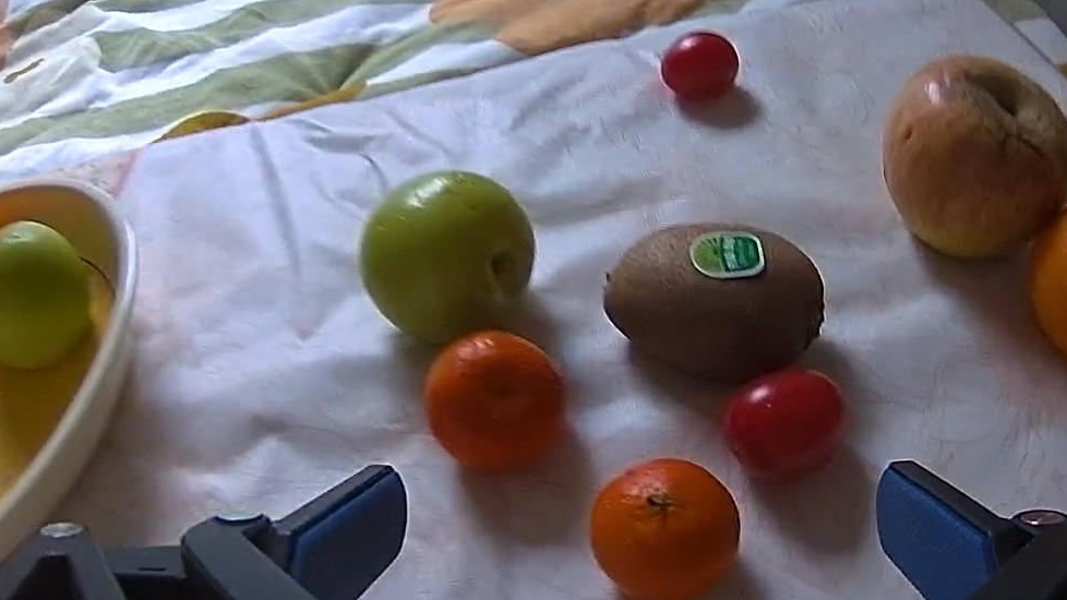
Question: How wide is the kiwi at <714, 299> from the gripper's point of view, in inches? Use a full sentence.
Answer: Edge to edge, the kiwi at <714, 299> spans 1.8 in.

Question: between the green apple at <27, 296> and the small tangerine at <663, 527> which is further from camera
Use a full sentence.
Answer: Between the green apple at <27, 296> and the small tangerine at <663, 527>, the more distant from the lens is the green apple.

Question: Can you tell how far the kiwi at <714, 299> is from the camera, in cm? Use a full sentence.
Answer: The camera sees the kiwi at <714, 299> at a depth of 22.5 cm.

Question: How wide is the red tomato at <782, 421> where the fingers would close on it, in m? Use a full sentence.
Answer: For the red tomato at <782, 421>, the width is 0.034 m.

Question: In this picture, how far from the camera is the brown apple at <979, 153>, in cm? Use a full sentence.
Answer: In camera coordinates, the brown apple at <979, 153> has a depth of 23.8 cm.

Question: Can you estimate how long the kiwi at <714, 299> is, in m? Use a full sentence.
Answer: The length of the kiwi at <714, 299> is about 0.065 m.

